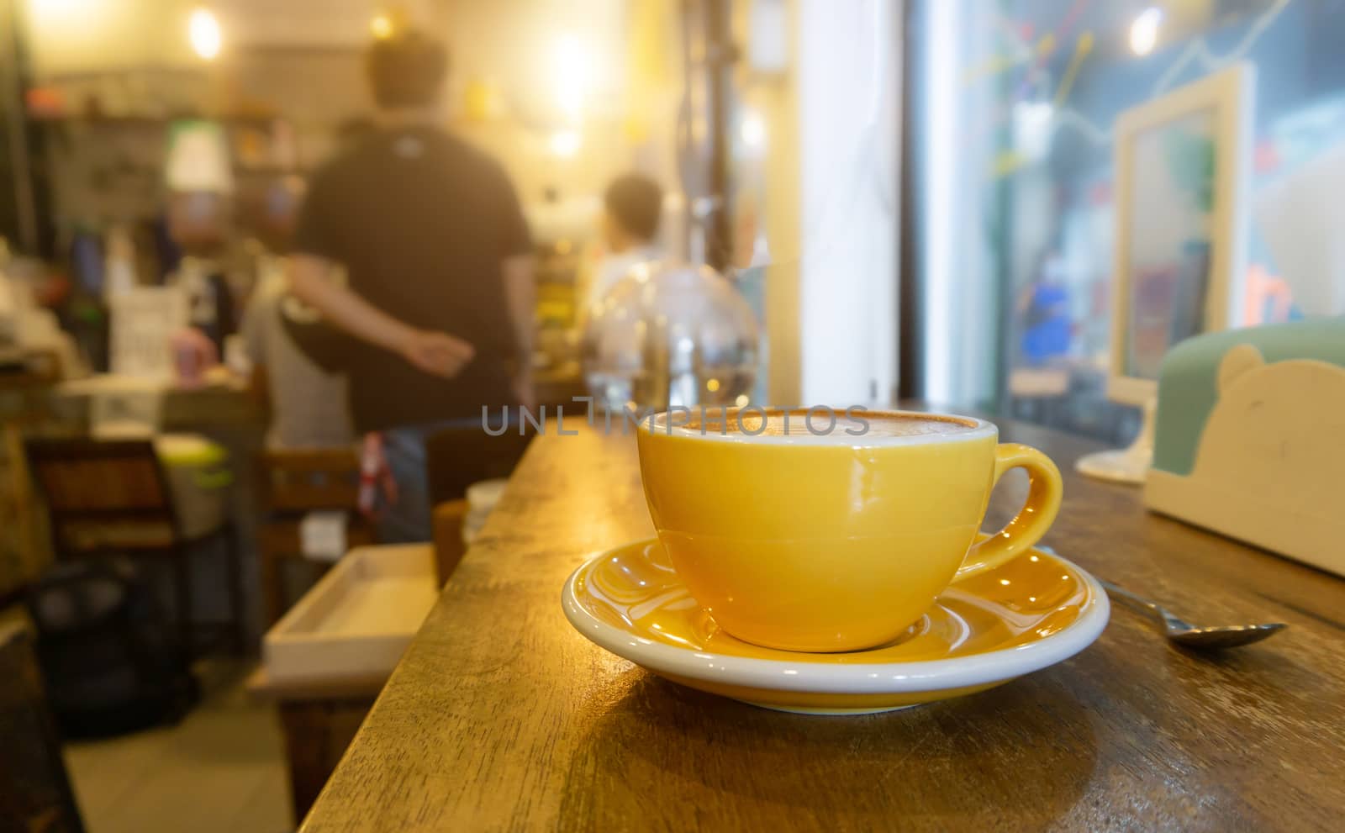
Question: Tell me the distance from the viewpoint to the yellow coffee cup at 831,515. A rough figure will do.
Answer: Maybe 281 mm.

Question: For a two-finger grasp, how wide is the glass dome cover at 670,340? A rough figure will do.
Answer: The glass dome cover at 670,340: about 150 mm.

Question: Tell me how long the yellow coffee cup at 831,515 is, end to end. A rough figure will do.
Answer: I'd guess 115 mm.

